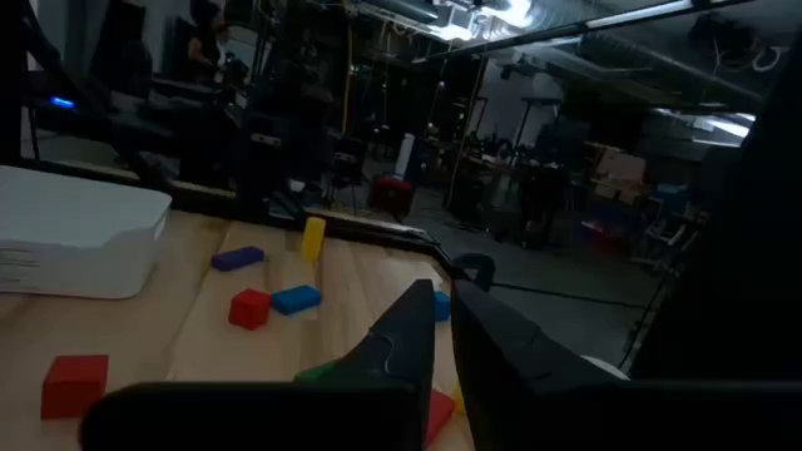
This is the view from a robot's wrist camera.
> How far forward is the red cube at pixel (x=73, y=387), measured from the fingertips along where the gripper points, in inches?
Approx. 4.5 inches.
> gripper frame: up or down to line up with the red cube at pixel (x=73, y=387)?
Down.
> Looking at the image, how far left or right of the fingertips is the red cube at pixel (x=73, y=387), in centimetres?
Left by 23.0 centimetres.
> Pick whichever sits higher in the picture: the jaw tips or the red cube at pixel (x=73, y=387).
The jaw tips.
